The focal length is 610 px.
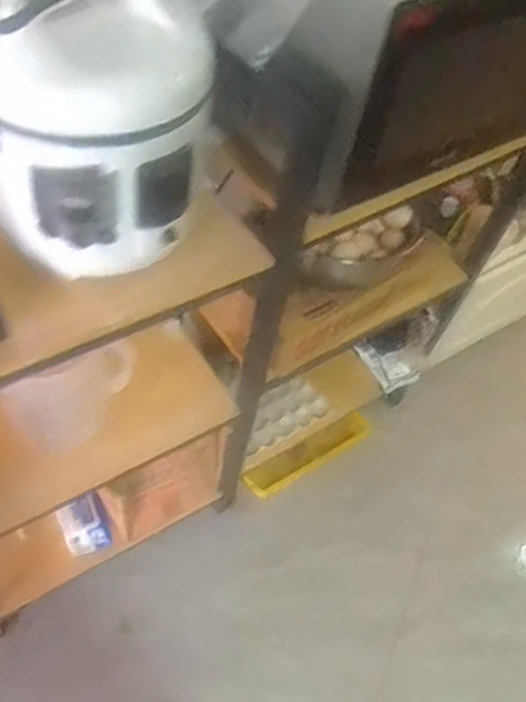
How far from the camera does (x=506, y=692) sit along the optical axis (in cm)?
128.4

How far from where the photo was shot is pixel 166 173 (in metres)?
0.620

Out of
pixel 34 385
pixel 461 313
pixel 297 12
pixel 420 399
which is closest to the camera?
pixel 297 12

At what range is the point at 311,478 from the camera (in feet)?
5.090

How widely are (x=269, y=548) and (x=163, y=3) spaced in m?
1.185

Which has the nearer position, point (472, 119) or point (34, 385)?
point (472, 119)

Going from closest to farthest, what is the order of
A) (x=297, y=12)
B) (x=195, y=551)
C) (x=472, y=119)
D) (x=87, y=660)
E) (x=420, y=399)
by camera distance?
(x=297, y=12) < (x=472, y=119) < (x=87, y=660) < (x=195, y=551) < (x=420, y=399)

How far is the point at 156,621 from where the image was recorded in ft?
4.336

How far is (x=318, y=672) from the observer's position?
1327 mm

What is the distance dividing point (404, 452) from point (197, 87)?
121.2 cm

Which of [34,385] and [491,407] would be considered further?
[491,407]

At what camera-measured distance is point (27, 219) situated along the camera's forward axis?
2.076 feet

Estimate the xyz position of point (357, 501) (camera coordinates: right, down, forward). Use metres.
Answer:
(0.236, 0.386, 1.544)

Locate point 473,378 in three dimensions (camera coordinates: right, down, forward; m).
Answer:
(0.602, 0.086, 1.816)

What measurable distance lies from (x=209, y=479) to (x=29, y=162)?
83.9 cm

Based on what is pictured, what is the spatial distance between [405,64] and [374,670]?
3.963ft

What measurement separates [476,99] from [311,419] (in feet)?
2.792

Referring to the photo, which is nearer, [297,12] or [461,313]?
[297,12]

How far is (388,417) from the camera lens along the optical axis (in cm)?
167.8

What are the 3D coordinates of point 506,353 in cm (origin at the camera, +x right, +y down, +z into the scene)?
(72.6, 1.5, 190.2)

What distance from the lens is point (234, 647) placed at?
52.45 inches

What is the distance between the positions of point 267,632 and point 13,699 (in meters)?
0.562

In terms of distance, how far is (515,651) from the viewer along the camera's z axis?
134.3 centimetres
